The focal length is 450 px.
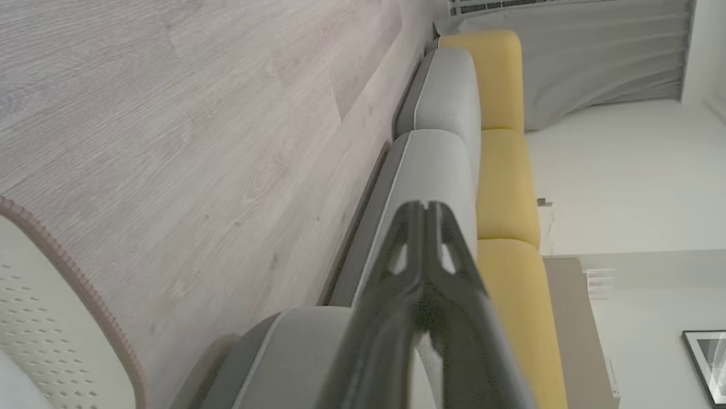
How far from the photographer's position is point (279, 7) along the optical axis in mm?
1054

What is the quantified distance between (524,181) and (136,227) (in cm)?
209.9

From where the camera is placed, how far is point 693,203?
8.024 feet

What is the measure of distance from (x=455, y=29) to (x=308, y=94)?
2.401 m

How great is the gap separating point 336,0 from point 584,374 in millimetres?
1692

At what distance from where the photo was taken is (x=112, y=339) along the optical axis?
1.467ft

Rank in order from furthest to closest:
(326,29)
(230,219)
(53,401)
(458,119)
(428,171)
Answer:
(458,119), (428,171), (326,29), (230,219), (53,401)

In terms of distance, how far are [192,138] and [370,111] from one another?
991 mm

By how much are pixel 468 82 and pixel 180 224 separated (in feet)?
6.205

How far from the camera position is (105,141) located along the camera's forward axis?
2.022 feet

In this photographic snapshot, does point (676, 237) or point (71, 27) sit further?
point (676, 237)

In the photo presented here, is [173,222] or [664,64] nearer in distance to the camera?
[173,222]

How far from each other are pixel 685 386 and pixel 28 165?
2487 mm

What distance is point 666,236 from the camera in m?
2.293

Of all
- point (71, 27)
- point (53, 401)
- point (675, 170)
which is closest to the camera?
point (53, 401)

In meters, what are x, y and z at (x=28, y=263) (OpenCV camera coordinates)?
(-0.260, 0.045, 0.393)

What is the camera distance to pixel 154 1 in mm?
687

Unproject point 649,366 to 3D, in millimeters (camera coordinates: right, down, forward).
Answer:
(1377, 794, 2054)

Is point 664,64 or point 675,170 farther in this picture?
point 664,64

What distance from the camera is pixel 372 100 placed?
5.631 feet

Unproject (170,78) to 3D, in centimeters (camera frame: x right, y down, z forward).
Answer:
(-29.3, -19.5, 72.4)

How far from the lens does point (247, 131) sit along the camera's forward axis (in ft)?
3.023

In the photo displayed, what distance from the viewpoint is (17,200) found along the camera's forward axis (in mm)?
514
